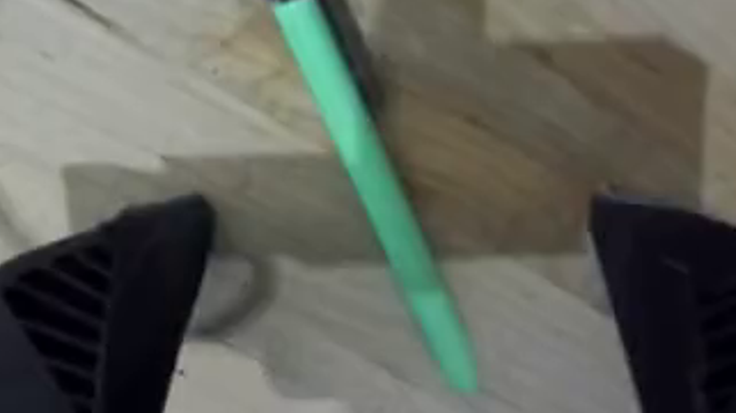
What distance separates the point at [358, 299] from the green pen at [345, 125]?
2.0 inches

What's the camera depth reading for the green pen at [345, 125]?
7.5 inches

How far away from the viewer does the point at [572, 283] sit?
8.5 inches

Depth to the point at [267, 99], please.
7.7 inches

Depth estimate for the point at [601, 409], please.
9.2 inches

